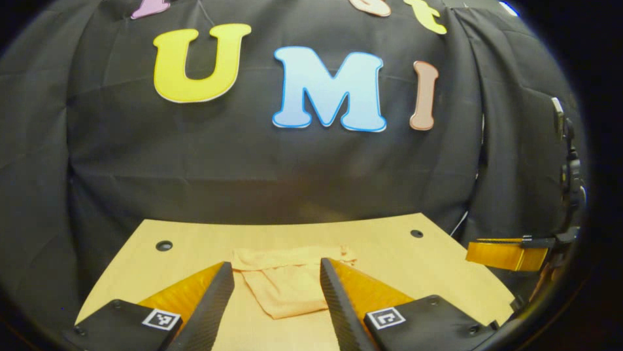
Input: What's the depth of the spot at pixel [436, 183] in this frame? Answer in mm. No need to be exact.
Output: Around 881 mm
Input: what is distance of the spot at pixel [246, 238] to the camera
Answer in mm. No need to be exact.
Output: Around 624 mm
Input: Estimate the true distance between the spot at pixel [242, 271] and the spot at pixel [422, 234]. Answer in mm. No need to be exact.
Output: Around 671 mm
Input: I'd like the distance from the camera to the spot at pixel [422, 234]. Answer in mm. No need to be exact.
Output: Around 721 mm
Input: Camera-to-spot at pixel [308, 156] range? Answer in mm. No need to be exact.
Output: Around 712 mm
